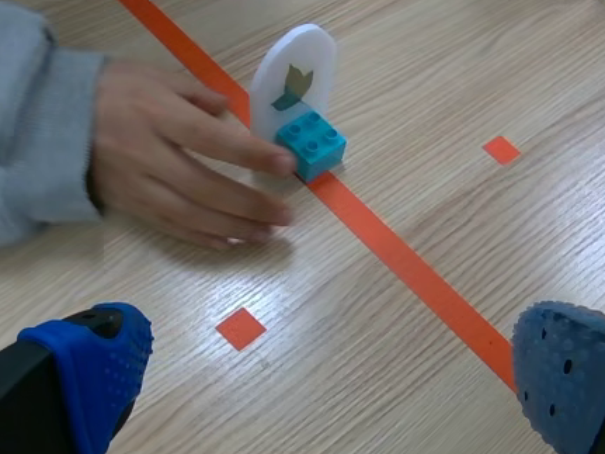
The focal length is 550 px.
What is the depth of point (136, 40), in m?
0.398
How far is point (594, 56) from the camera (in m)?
0.403
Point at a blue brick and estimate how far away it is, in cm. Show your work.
Location: (316, 145)
Opposite edges: (295, 119), (329, 167)
Apparent size = sqrt((329 - 295)**2 + (167 - 119)**2) = 59 px
Real size ~ 3.6 cm
Depth = focal length * real size / apparent size = 550 * 3.6 / 59 = 33.6 cm
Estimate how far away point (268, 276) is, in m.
0.316
